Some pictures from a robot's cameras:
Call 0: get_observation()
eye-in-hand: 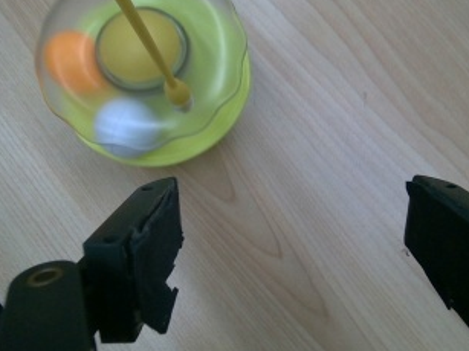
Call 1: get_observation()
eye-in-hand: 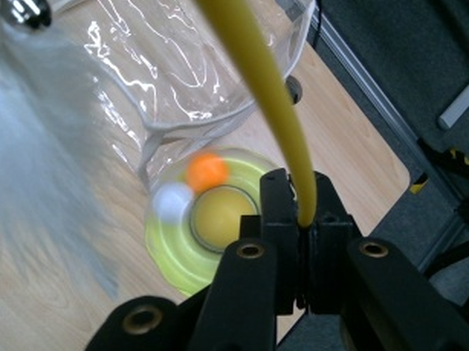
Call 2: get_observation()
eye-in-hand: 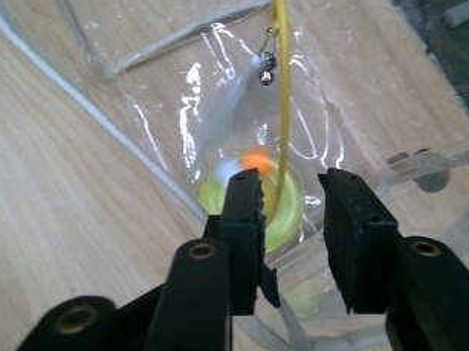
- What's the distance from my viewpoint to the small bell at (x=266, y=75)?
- ~34.1 centimeters
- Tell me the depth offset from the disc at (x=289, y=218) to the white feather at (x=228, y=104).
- ~5.1 centimeters
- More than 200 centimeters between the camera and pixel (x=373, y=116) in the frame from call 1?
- no
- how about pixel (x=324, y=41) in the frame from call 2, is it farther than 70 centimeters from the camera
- no
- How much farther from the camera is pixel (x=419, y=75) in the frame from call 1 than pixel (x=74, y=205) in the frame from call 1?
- ~102.8 centimeters
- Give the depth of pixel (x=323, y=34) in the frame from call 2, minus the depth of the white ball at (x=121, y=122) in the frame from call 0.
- 22.1 centimeters
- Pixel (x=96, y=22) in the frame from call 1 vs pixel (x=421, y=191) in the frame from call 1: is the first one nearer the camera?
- yes
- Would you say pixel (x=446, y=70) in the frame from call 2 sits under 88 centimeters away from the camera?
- yes
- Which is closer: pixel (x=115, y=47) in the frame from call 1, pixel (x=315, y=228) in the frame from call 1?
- pixel (x=315, y=228) in the frame from call 1
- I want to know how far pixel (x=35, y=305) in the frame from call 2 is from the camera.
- ~28.8 centimeters
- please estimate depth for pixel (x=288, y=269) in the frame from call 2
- ~31.1 centimeters
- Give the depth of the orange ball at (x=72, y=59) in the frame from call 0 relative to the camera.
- ~13.6 centimeters
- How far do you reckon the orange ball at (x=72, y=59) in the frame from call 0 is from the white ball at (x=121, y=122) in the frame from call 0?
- ~3.1 centimeters
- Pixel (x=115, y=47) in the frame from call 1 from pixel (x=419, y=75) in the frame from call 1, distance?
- ~143.2 centimeters
